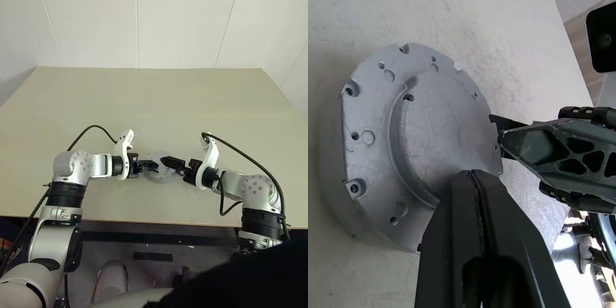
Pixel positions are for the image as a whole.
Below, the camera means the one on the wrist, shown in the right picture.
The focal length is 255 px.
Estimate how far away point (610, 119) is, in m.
0.124
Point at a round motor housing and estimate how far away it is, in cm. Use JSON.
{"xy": [398, 148], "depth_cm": 9.5}
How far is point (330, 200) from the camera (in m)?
0.099
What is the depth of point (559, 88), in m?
0.375
